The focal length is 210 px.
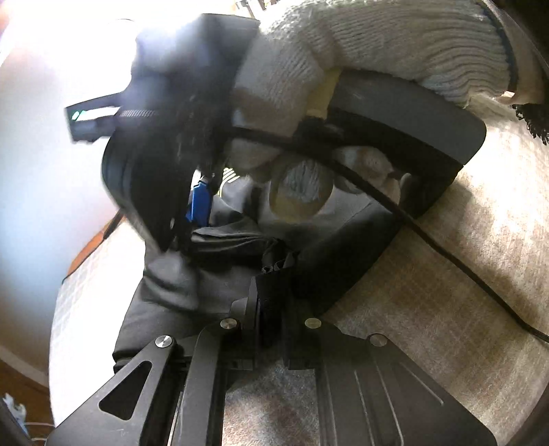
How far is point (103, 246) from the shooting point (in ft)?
1.104

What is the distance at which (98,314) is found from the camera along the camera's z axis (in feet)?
0.682

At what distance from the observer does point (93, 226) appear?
15.65 inches

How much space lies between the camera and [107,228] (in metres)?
0.369

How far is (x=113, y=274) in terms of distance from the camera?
25.4cm

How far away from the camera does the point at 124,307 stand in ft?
0.652

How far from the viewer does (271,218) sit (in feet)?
0.642
